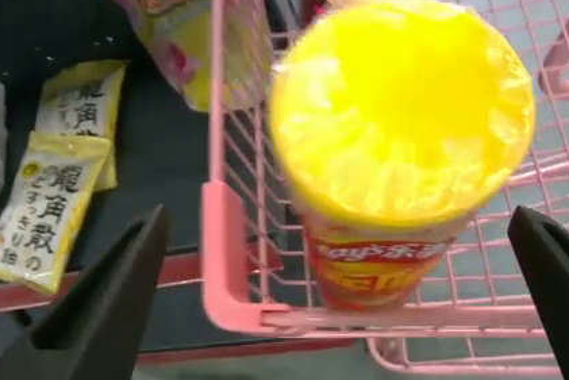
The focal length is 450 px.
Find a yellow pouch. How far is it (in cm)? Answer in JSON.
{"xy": [39, 223], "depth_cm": 51.2}
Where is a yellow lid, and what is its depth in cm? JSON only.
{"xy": [403, 93], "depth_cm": 11.0}
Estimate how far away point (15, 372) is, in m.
0.070
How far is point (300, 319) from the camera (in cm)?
19.8
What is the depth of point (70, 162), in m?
0.533
